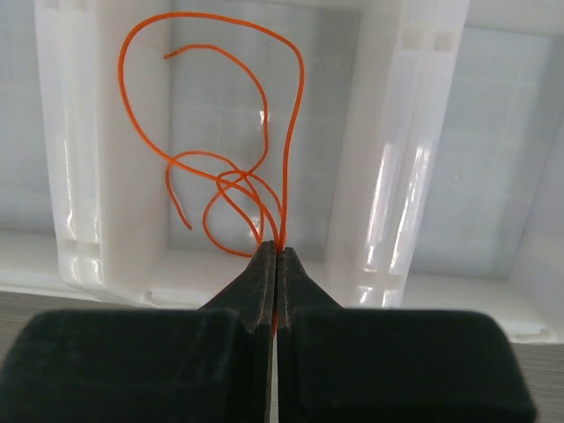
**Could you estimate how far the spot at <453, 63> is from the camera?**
Somewhere near 11.5 centimetres.

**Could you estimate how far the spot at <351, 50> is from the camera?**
Somewhere near 18.2 centimetres.

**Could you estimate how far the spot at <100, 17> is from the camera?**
Somewhere near 11.5 centimetres.

